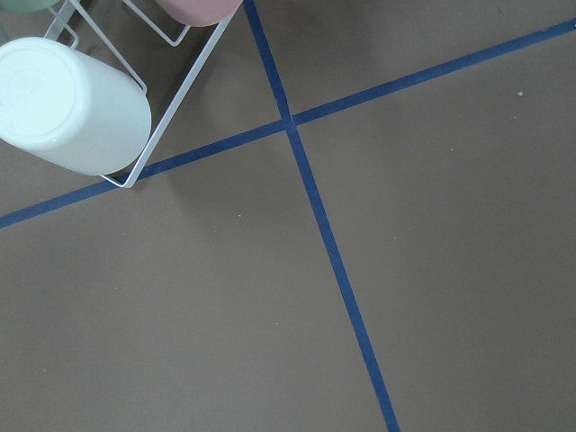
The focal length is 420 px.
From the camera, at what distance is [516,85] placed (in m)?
0.36

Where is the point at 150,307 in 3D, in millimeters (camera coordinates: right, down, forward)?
(-123, 79, 373)

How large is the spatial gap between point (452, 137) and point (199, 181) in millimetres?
225

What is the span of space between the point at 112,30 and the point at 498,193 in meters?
0.37

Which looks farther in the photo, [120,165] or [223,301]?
[223,301]

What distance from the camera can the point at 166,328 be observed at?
37.2cm

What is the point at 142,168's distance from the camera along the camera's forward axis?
372mm

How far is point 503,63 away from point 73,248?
414 mm

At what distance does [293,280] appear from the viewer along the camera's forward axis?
1.210 feet

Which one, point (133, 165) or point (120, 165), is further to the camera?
point (133, 165)

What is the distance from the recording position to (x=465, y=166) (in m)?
0.36

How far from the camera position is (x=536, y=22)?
36.3 centimetres

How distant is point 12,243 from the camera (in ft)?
1.24

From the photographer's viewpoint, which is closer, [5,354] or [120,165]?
[120,165]

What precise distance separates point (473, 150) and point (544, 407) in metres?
0.23

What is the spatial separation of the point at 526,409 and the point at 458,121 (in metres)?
0.26

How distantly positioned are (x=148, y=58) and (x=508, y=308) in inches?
15.17

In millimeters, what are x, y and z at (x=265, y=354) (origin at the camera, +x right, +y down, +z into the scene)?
(-20, 120, 369)

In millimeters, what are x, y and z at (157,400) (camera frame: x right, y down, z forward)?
(-117, 162, 372)

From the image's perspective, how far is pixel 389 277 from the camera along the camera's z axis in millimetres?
366

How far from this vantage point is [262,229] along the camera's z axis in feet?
1.21
